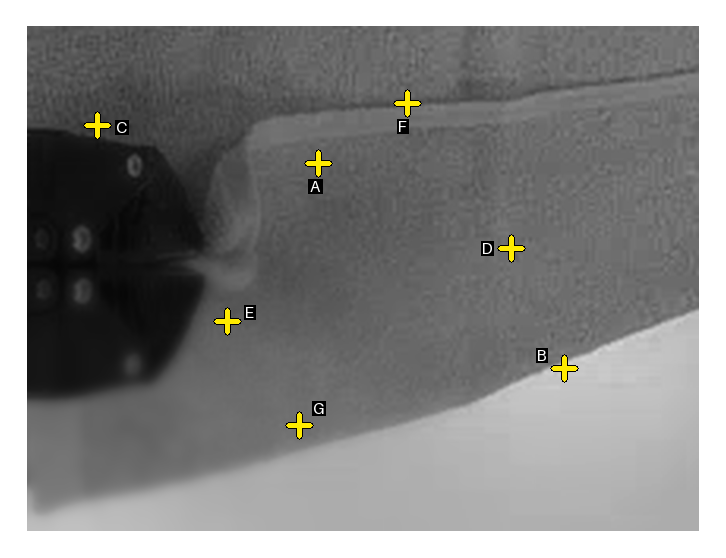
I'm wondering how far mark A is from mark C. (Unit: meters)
~0.076 meters
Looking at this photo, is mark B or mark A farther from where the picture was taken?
mark B
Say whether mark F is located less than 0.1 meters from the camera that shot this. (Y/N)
N
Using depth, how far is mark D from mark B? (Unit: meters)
~0.091 meters
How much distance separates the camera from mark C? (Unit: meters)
~0.227 meters
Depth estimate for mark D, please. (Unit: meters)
~0.308 meters
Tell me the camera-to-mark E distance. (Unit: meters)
~0.267 meters
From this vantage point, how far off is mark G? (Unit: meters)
~0.298 meters
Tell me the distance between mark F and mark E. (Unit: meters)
~0.110 meters
